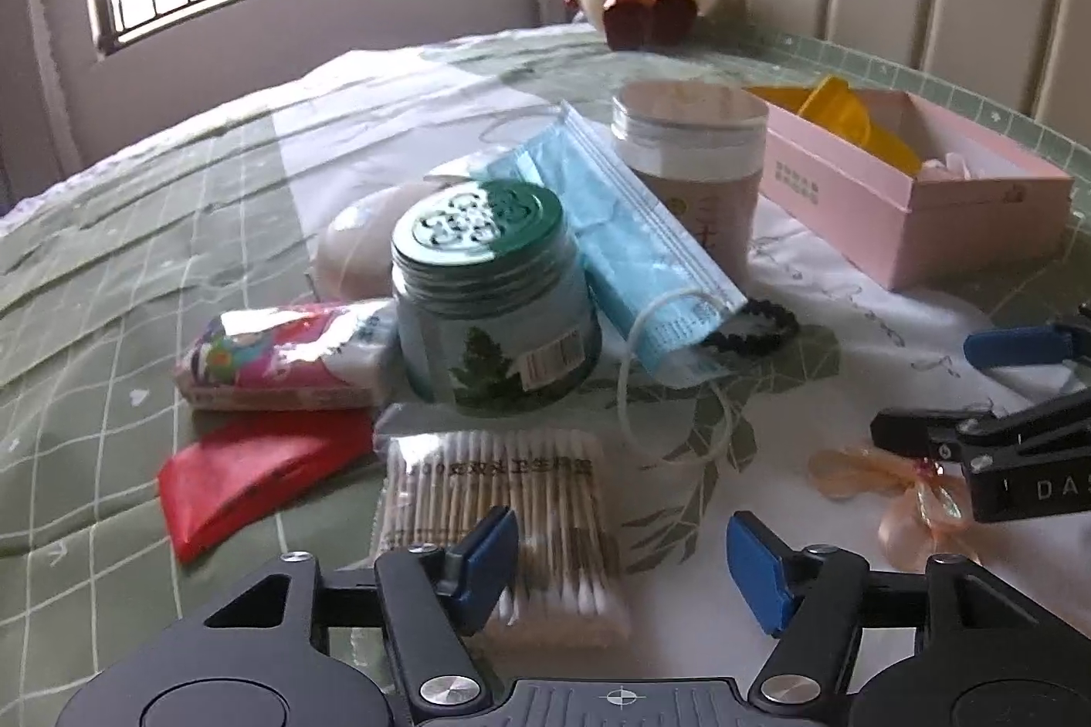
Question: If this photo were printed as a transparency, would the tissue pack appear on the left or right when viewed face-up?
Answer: Left

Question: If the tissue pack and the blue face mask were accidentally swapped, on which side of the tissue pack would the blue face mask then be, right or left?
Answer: Left

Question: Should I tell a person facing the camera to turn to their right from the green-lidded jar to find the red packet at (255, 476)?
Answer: Yes

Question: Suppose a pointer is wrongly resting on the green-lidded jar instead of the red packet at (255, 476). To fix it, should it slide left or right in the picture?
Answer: Left

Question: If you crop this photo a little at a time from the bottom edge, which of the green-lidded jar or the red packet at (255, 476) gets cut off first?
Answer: The red packet

